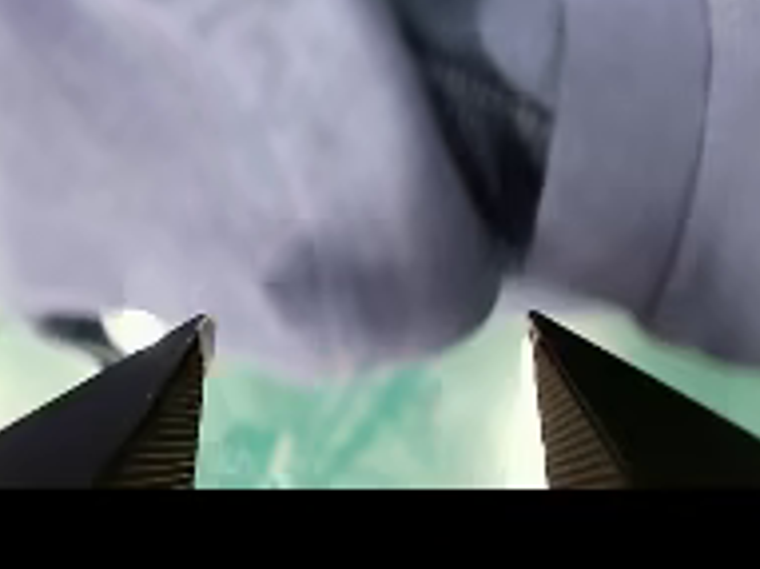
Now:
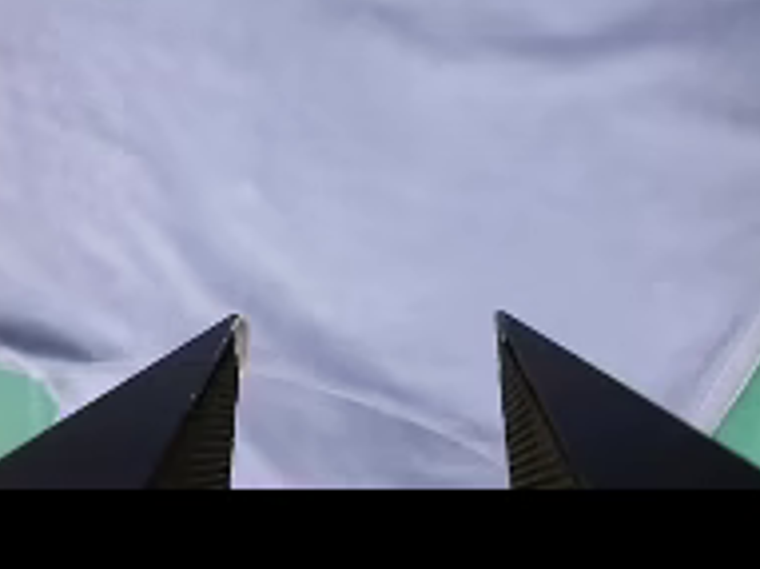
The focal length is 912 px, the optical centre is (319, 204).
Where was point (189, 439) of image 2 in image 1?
on the gripper
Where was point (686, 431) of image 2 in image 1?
on the gripper
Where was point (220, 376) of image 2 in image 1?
on the gripper
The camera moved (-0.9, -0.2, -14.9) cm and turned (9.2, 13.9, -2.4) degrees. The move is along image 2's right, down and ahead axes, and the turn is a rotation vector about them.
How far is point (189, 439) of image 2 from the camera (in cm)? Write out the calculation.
Same point in image 1: it moves with the camera, so can't triangulate
Estimated depth ≈ 13.3 cm
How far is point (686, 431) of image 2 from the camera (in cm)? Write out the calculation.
Same point in image 1: it moves with the camera, so can't triangulate
Estimated depth ≈ 11.6 cm
